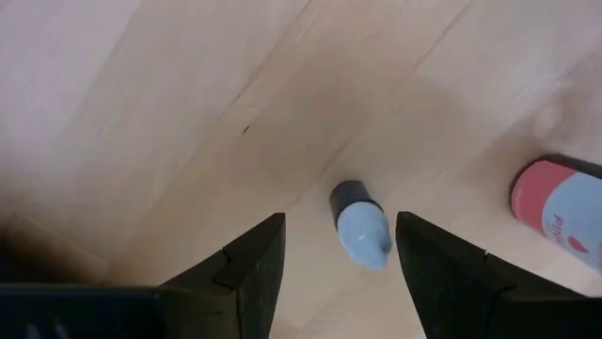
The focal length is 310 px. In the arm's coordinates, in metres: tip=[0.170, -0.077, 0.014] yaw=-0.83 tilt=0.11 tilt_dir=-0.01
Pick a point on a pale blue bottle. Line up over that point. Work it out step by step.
Pale blue bottle: at (360, 226)
Spot straight below the gripper: (323, 202)
Error right in the picture ≈ 0.010 m
Error up in the picture ≈ 0.000 m
Picture right, in the arm's axes = (cos(yaw), sin(yaw)) = (cos(-0.83), sin(-0.83)) = (0.675, -0.738)
Picture up, in the arm's axes = (-sin(yaw), cos(yaw)) = (0.738, 0.675)
Move = error right × picture right + error up × picture up = 0.010 × (0.675, -0.738) + 0.000 × (0.738, 0.675) = (0.007, -0.007) m
Target = tip + move = (0.170, -0.077) + (0.007, -0.007) = (0.177, -0.084) m
Length of the move = √(0.007² + (-0.007)²) = 0.010 m
Lined up before moving (within 0.02 m)? 0.010 < 0.02, so yes
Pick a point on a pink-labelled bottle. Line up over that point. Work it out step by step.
Pink-labelled bottle: at (557, 203)
Spot straight below the gripper: (323, 202)
Error right in the picture ≈ 0.088 m
Error up in the picture ≈ 0.005 m
Picture right, in the arm's axes = (cos(yaw), sin(yaw)) = (cos(-0.83), sin(-0.83)) = (0.675, -0.738)
Picture up, in the arm's axes = (-sin(yaw), cos(yaw)) = (0.738, 0.675)
Move = error right × picture right + error up × picture up = 0.088 × (0.675, -0.738) + 0.005 × (0.738, 0.675) = (0.063, -0.062) m
Target = tip + move = (0.170, -0.077) + (0.063, -0.062) = (0.233, -0.139) m
Length of the move = √(0.063² + (-0.062)²) = 0.088 m
Lined up before moving (within 0.02 m)? 0.088 ≥ 0.02, so no
